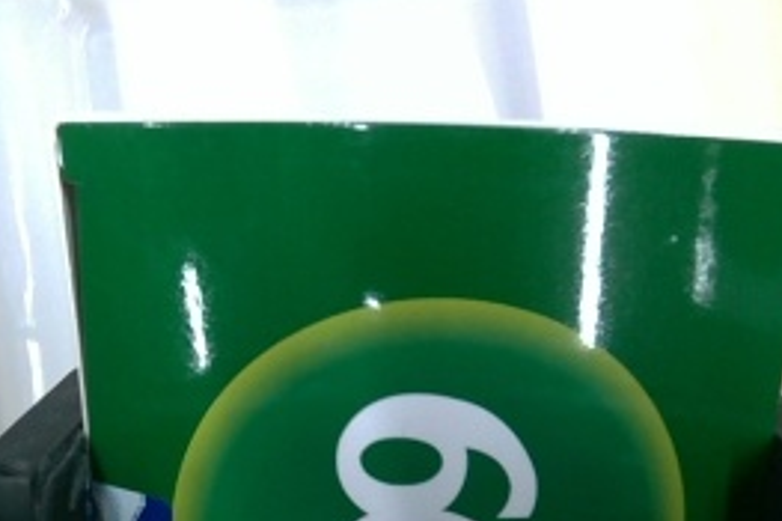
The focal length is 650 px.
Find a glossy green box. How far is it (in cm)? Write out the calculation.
Pixel: (435, 325)
Endpoints: (87, 409), (774, 409)
Size in the image = 774 − 87 = 687 px
Real size ≈ 7.5 cm
Distance from the camera = focal length × real size / size in the image = 650 × 7.5 / 687 = 7.1 cm
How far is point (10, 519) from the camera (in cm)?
6.6
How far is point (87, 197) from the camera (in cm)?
6.6
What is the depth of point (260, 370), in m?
0.07
